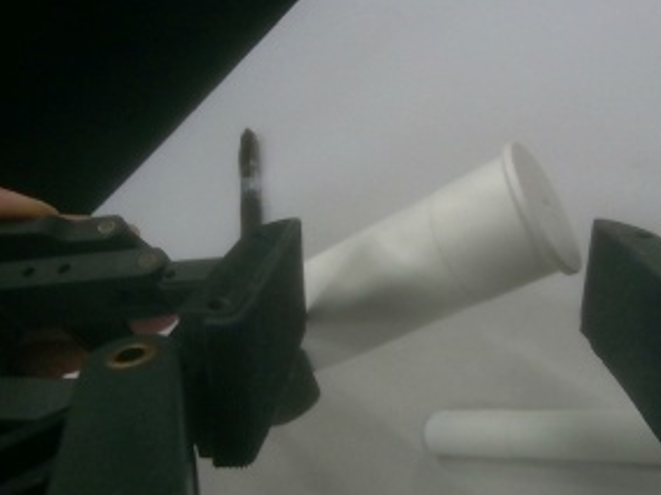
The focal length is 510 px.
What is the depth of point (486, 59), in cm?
28.4
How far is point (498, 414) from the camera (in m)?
0.153
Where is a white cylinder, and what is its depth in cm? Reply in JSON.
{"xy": [479, 239], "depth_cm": 9.7}
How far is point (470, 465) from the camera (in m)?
0.151
